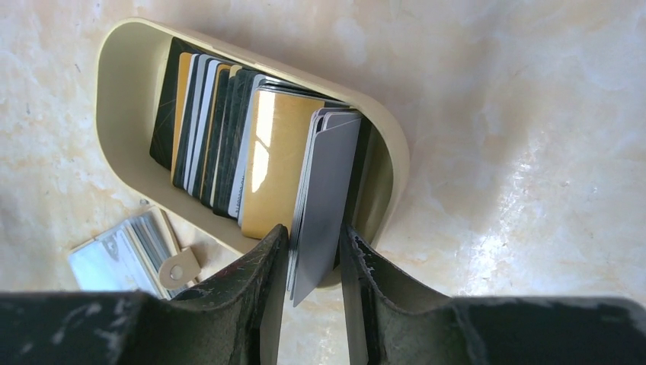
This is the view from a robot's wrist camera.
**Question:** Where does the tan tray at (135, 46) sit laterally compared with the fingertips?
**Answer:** Left by 11.0 cm.

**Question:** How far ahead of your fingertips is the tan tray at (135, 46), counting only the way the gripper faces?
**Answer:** 11.3 cm.

